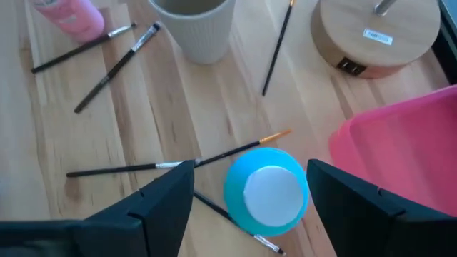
<question>Which side should I shove the thin paintbrush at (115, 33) from, right or left, so it slides out of the frame across the more distant side edge?</question>
<answer>left</answer>
<question>If a pointer landed on the white cap at (273, 193) when it was meant for the thin paintbrush, which direction would correct it, right or left?</question>
<answer>left</answer>
<question>Which direction would be a mistaken instruction for sliding from the white cap at (273, 193) over to the pink bottle at (73, 14) in this image, right or left?</question>
<answer>right</answer>
<question>Would the white cap at (273, 193) lead if the thin paintbrush and the white cap at (273, 193) got reeled in toward the camera together?</question>
<answer>yes</answer>
<question>Which half of the photo should I crop off to remove the pink bottle at (73, 14), right or left?</question>
<answer>left</answer>
